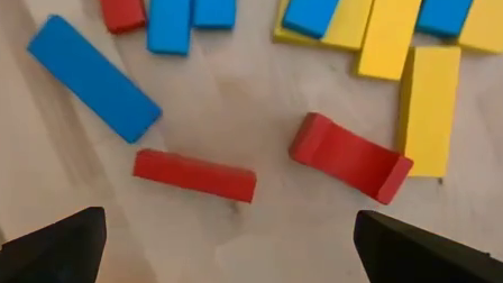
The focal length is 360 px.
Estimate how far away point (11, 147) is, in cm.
26.0
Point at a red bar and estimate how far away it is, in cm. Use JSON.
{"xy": [194, 174], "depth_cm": 22.3}
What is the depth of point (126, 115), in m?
0.231
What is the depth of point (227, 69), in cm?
23.4
